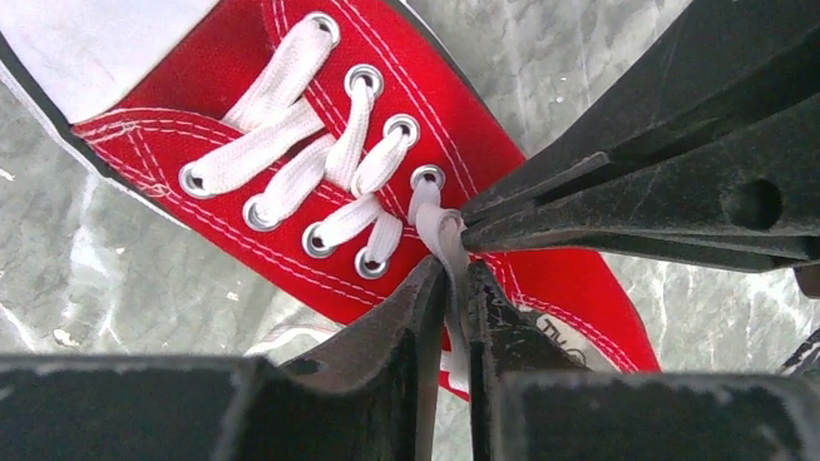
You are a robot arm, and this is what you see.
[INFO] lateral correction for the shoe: left
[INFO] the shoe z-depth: 0.12 metres
